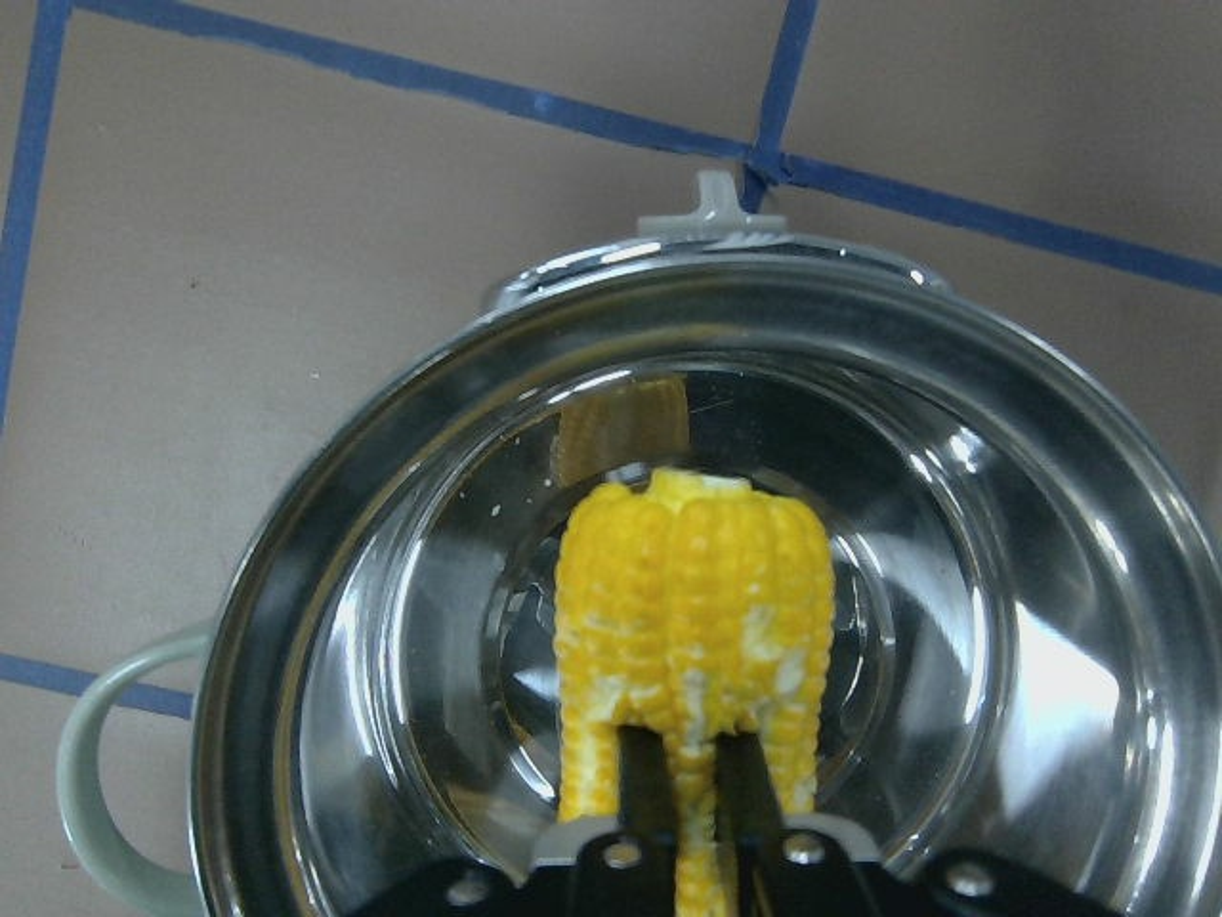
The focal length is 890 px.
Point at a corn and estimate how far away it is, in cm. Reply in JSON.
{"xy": [694, 581], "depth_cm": 14.3}
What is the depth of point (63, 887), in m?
0.338
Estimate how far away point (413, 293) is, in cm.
31.2
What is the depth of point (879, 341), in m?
0.194
